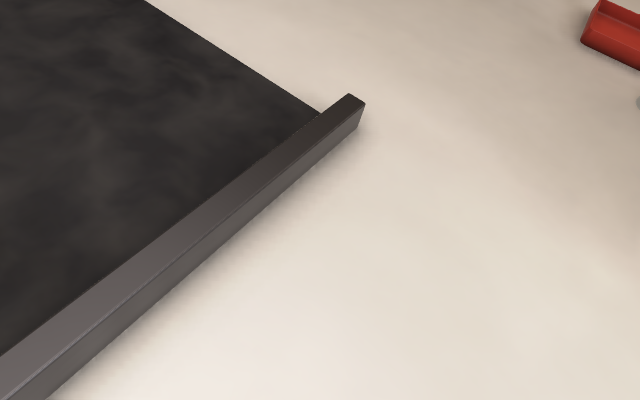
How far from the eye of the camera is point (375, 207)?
0.320 metres

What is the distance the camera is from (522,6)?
2.134 feet

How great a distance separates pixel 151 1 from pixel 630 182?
0.541m

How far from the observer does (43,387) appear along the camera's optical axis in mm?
189

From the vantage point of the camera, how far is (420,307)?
27.3 cm

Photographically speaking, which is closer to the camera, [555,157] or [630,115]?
[555,157]

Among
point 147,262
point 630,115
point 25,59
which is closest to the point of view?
point 147,262

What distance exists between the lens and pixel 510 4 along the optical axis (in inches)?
25.40

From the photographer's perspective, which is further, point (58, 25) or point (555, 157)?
point (555, 157)

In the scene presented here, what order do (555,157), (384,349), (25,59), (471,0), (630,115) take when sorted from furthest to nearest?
(471,0), (630,115), (555,157), (25,59), (384,349)

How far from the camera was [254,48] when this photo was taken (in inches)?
16.61

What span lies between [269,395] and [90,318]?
10.1cm

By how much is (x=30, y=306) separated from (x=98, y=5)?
1.032ft

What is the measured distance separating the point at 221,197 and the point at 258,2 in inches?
12.87

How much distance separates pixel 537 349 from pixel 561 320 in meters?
0.036

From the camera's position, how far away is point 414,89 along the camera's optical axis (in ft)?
1.431

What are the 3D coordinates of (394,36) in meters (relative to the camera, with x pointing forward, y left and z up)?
(0.500, -0.093, 0.204)

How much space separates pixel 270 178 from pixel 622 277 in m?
0.297

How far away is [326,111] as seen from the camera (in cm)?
33.4

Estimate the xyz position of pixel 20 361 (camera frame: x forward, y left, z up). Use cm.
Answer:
(18.0, 13.5, -7.3)

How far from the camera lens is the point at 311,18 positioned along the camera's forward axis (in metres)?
0.486

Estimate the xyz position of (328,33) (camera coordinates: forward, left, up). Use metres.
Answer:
(0.472, -0.010, 0.196)

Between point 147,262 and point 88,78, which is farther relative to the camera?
point 88,78
